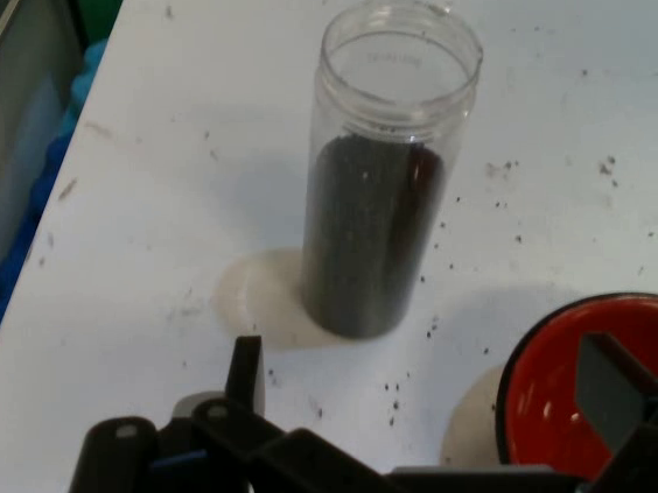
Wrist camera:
Tell me the distance between the camera and the jar.
A: 68 inches
B: 11 inches
C: 37 inches
D: 21 inches
B
Does the jar measure wider than 1.1 inches across?
A: Yes
B: No
A
